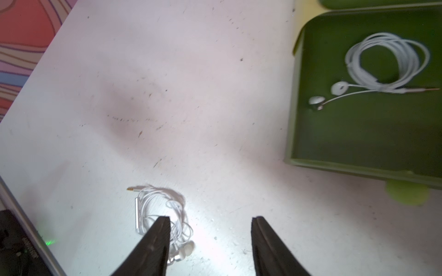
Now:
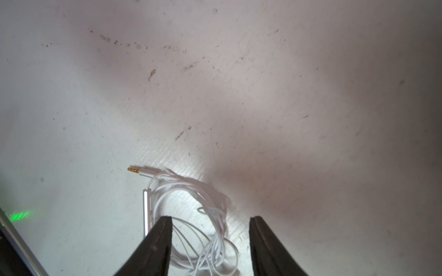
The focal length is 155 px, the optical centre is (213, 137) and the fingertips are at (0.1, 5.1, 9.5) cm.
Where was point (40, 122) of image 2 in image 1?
[74, 169]
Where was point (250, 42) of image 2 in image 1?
[187, 113]
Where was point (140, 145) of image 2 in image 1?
[134, 174]
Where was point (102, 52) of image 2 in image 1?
[113, 125]
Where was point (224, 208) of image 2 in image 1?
[182, 203]
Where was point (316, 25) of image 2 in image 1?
[214, 103]
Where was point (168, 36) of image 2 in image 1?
[148, 114]
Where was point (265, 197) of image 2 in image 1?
[202, 191]
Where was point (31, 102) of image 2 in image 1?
[69, 158]
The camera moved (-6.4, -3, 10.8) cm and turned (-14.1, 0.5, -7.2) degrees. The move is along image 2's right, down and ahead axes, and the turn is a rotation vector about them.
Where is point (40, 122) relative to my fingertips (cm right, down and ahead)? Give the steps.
Match in image 1: (74, 169)
Lens distortion: small
Corrected for the turn = (74, 169) rotated by (14.1, -0.5, 7.2) degrees = (72, 113)
Shift in x = 72 - 40 = 32 px
Pixels from centre = 72 - 213 = -141 px
Depth = (focal length * move right - pixels from centre * move ahead) / shift = (155 * (-6.4) - (-141) * 10.8) / 32 = (-992 - (-1522.8)) / 32 = 530.8 / 32 = 16.6 cm
Right of the camera = (x - centre x) * depth / focal length = (40 - 213) * 16.6 / 155 = -18.5 cm
Down from the camera = (y - centre y) * depth / focal length = (122 - 137) * 16.6 / 155 = -1.6 cm
From the fingertips = (right, down, depth) - fingertips = (-18.5, -1.6, 16.6) - (0.1, 5.1, 9.5) = (-18.6, -6.7, 7.1) cm
If I closed now, would that point be between the fingertips? no
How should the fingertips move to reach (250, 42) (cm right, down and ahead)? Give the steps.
Match in image 1: (187, 113)
Lens distortion: small
Corrected for the turn = (187, 113) rotated by (14.1, -0.5, 7.2) degrees = (190, 68)
Shift in x = 190 - 250 = -60 px
Pixels from centre = 190 - 213 = -23 px
Depth = (focal length * move right - pixels from centre * move ahead) / shift = (155 * (-6.4) - (-23) * 10.8) / (-60) = (-992 - (-248.4)) / (-60) = -743.6 / (-60) = 12.4 cm
Right of the camera ~ 3.0 cm
Down from the camera ~ -7.1 cm
From the fingertips = (right, down, depth) - fingertips = (3.0, -7.1, 12.4) - (0.1, 5.1, 9.5) = (2.9, -12.2, 2.9) cm
If I closed now, would that point be between the fingertips? no
